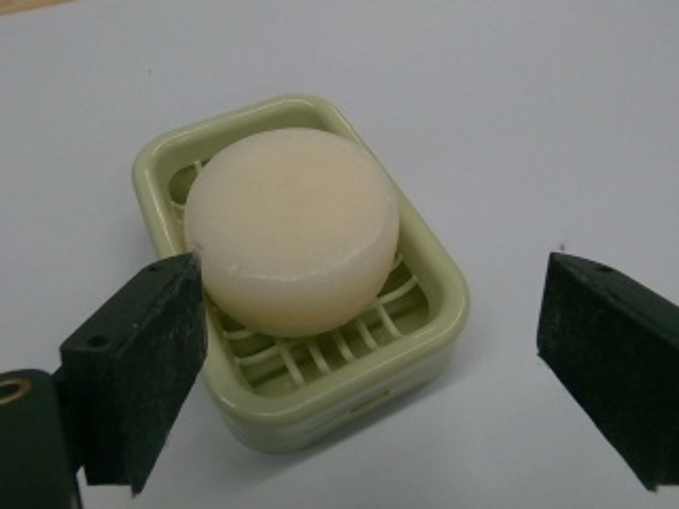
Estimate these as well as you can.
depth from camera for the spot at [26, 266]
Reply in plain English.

The spot at [26, 266] sits about 18.1cm away.

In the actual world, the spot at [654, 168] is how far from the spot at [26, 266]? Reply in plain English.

Roughly 28.0cm in a straight line.

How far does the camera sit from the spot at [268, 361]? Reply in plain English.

14.5cm or so.

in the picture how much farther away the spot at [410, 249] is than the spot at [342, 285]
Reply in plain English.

Around 2.6cm deeper.

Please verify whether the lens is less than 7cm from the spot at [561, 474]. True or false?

false

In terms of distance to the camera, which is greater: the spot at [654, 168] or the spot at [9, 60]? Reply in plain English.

The spot at [9, 60], by depth.

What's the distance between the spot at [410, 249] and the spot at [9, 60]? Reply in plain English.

Around 25.4cm, point to point.

